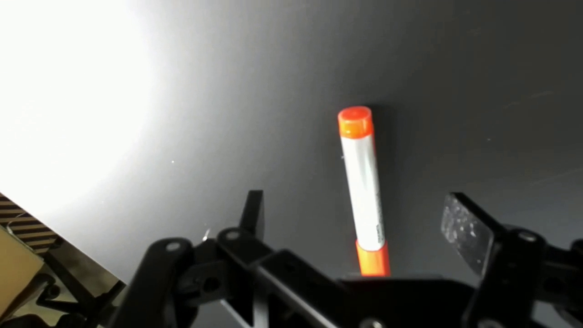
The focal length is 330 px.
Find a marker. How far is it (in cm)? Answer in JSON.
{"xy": [355, 116], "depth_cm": 17.0}
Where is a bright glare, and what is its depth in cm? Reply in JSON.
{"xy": [75, 74], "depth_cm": 17.0}
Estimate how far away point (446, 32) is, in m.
0.157
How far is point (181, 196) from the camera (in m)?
0.215
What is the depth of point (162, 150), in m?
0.195
